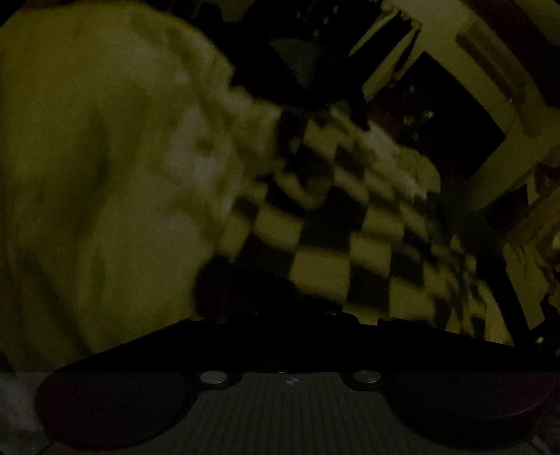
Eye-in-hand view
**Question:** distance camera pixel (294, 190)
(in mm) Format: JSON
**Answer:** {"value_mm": 289}

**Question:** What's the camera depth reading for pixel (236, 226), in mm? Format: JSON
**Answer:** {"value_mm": 226}

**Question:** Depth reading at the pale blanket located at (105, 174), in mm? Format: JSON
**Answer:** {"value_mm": 132}

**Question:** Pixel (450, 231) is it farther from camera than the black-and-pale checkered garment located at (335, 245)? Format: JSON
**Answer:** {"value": true}

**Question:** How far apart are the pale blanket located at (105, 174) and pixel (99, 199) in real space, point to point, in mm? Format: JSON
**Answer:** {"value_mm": 16}

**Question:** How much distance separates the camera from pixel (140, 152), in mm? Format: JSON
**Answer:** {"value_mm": 160}

